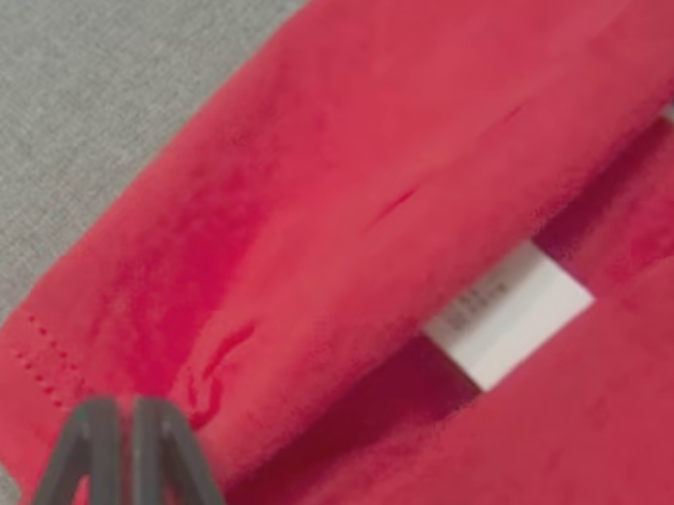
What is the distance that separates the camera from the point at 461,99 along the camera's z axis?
0.566ft

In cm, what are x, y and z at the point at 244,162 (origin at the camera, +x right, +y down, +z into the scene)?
(-1.7, -1.7, 16.1)

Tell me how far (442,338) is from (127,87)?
0.356 ft

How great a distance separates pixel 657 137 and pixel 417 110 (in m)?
0.04

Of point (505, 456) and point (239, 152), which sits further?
point (239, 152)

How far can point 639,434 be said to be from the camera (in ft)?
0.47

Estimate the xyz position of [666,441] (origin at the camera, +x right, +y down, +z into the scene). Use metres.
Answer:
(0.049, 0.029, 0.142)

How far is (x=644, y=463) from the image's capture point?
0.460 ft

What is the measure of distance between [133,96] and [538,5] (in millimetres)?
92

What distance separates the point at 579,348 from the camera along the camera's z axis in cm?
14.8

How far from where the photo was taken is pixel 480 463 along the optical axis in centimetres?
13.9

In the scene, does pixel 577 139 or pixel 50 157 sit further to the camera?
pixel 50 157

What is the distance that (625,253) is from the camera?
16.2 centimetres

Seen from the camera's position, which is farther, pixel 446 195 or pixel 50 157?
pixel 50 157

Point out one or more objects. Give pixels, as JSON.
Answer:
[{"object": "hem", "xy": [70, 377]}]

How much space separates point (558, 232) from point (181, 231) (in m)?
0.07

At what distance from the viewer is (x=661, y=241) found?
0.534 feet

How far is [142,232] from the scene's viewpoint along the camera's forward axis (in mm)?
148
